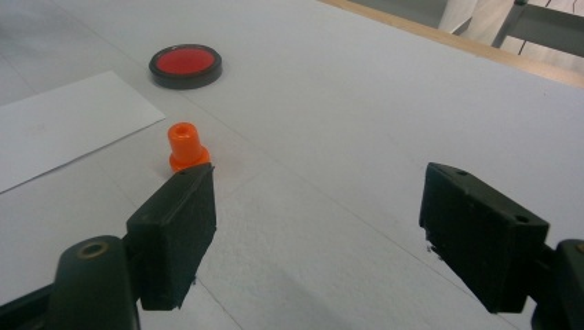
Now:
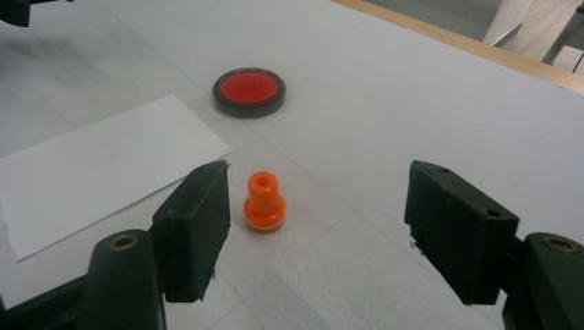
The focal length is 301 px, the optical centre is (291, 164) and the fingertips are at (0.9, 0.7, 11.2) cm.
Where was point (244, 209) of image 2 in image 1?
[170, 162]
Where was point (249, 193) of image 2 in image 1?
[171, 144]
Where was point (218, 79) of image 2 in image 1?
[155, 54]
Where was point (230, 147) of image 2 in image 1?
[165, 115]
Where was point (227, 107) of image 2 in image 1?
[163, 79]
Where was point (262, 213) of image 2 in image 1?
[186, 163]
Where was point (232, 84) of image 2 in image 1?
[168, 59]
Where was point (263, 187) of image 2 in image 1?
[182, 134]
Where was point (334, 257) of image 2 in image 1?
[255, 200]
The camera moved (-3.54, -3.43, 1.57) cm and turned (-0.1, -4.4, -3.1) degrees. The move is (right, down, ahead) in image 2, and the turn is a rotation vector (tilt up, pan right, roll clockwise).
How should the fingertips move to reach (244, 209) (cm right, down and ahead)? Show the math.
In image 1: (170, 162)
Lens distortion: small
Corrected for the turn = (170, 162) rotated by (0.1, 4.4, 3.1) degrees = (196, 156)
Disparity in y = 156 - 209 = -53 px
Pixels from centre = 156 - 164 = -8 px
Depth = (focal length * move down - pixels from centre * move ahead) / disparity = (301 * (-3.43) - (-8) * 1.57) / (-53) = (-1032.43 - (-12.56)) / (-53) = -1019.87 / (-53) = 19.2 cm
Right of the camera = (x - centre x) * depth / focal length = (244 - 291) * 19.2 / 301 = -3.0 cm
Down from the camera = (y - centre y) * depth / focal length = (209 - 164) * 19.2 / 301 = 2.9 cm
Offset = (right, down, depth) - fingertips = (-3.0, 2.9, 19.2) - (0.9, 0.7, 11.2) = (-3.9, 2.2, 8.0) cm
Between the fingers? no
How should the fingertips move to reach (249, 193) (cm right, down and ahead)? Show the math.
In image 1: (171, 144)
Lens distortion: small
Corrected for the turn = (171, 144) rotated by (0.1, 4.4, 3.1) degrees = (198, 138)
Disparity in y = 138 - 193 = -55 px
Pixels from centre = 138 - 164 = -26 px
Depth = (focal length * move down - pixels from centre * move ahead) / disparity = (301 * (-3.43) - (-26) * 1.57) / (-55) = (-1032.43 - (-40.82)) / (-55) = -991.61 / (-55) = 18.0 cm
Right of the camera = (x - centre x) * depth / focal length = (249 - 291) * 18.0 / 301 = -2.5 cm
Down from the camera = (y - centre y) * depth / focal length = (193 - 164) * 18.0 / 301 = 1.7 cm
Offset = (right, down, depth) - fingertips = (-2.5, 1.7, 18.0) - (0.9, 0.7, 11.2) = (-3.4, 1.0, 6.8) cm
Between the fingers? no
